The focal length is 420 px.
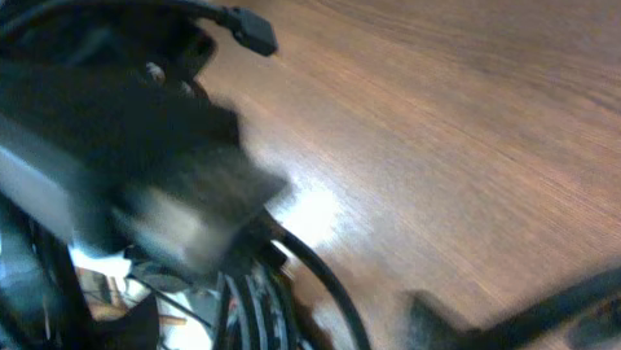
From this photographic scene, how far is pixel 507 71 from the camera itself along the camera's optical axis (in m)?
0.409

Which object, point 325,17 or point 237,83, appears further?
point 237,83

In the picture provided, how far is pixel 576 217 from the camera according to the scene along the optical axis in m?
0.336

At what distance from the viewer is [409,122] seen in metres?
0.462

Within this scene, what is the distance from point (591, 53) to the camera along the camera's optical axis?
0.367 metres

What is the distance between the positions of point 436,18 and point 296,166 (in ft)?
0.802

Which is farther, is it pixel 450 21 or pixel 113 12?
pixel 450 21

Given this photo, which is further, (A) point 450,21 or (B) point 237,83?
(B) point 237,83

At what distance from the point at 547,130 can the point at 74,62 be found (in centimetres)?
37.2

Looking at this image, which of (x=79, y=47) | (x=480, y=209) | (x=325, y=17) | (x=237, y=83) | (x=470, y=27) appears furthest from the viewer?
(x=237, y=83)

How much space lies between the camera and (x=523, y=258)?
34.9cm

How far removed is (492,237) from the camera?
0.370m

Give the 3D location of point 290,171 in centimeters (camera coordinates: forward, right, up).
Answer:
(55.7, -2.7, 0.5)

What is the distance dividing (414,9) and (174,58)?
1.406 feet

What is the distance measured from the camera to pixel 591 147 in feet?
1.129

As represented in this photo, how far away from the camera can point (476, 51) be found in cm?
43.9

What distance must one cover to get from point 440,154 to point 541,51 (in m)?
0.131

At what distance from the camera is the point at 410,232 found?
41.8cm

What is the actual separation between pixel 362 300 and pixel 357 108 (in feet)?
0.738

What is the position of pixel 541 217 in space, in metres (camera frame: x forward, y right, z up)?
(0.350, 0.186, -0.034)

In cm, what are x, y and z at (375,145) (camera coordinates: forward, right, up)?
(48.1, 7.3, 3.3)

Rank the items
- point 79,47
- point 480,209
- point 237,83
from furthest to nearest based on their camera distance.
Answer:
point 237,83 → point 480,209 → point 79,47

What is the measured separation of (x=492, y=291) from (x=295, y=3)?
0.529 metres
